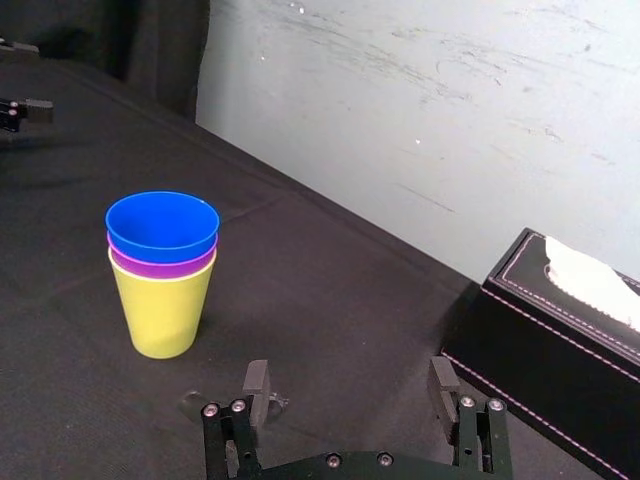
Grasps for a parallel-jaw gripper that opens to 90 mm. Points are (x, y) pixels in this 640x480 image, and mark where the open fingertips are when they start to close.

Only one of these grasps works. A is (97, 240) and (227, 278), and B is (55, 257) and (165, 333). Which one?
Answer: A

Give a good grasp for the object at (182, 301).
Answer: [[88, 255], [231, 255]]

